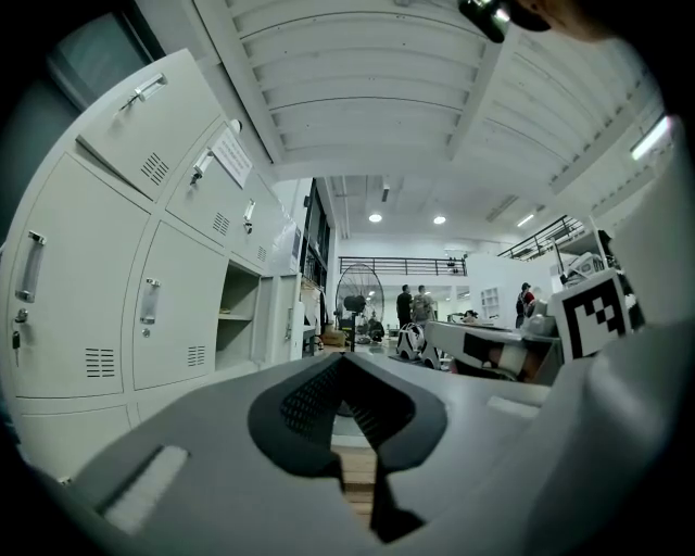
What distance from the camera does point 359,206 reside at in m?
5.541

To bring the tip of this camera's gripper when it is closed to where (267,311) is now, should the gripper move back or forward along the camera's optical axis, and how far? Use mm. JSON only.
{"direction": "forward", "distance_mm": 607}

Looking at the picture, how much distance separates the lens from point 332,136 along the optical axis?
1358 mm

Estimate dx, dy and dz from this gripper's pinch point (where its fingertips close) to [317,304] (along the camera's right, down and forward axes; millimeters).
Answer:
(-503, 447, 2736)

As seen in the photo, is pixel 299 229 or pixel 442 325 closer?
pixel 442 325

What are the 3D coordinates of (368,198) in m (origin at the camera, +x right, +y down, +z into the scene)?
(0.773, -2.628, 5.151)

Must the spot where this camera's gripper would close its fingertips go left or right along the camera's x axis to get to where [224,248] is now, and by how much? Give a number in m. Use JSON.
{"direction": "left", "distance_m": 0.449}

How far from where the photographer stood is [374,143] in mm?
1422

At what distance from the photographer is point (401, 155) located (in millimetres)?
1380

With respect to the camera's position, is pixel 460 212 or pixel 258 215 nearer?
pixel 258 215

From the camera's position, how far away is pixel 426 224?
6.075m

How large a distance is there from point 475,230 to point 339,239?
599.3cm

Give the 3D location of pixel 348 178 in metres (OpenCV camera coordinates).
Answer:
(0.073, -2.901, 4.425)

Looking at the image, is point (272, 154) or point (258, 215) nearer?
point (258, 215)

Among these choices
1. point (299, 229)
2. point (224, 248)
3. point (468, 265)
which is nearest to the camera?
point (224, 248)

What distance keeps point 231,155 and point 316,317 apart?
260.1cm

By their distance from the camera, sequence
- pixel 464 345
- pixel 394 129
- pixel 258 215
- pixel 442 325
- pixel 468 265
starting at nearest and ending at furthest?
pixel 464 345, pixel 442 325, pixel 258 215, pixel 394 129, pixel 468 265

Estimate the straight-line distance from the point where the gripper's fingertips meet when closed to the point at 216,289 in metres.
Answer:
0.586

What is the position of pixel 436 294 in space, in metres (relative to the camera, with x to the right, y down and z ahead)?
(3.712, 0.759, 6.206)

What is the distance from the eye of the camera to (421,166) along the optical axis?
138.6cm

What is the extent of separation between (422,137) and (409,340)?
2.230 metres

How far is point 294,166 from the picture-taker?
58.18 inches

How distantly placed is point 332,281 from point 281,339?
525.8 centimetres

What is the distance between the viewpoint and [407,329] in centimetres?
184.0

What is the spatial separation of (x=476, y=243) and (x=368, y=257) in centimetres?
509.0

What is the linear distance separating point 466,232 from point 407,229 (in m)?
2.738

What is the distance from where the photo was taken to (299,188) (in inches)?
89.87
